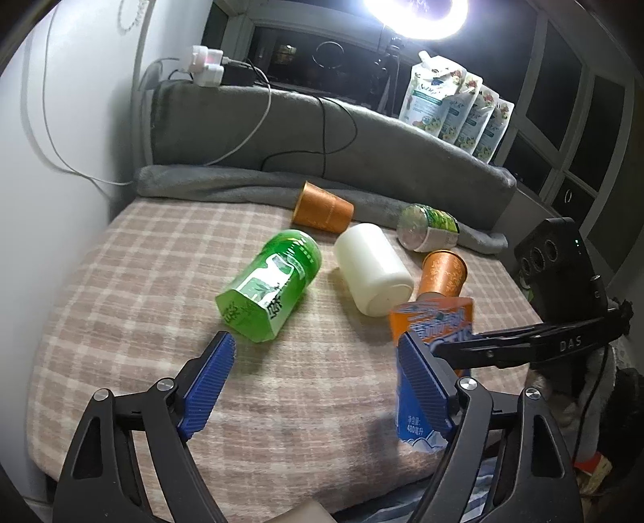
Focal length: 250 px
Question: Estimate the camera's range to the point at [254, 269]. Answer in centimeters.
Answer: 21.2

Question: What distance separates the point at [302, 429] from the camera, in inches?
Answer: 6.7

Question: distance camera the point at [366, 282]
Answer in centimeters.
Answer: 25.5

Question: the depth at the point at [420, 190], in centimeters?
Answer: 46.7

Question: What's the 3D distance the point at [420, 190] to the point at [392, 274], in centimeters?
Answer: 30.6

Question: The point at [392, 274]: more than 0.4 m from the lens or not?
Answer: Nope.

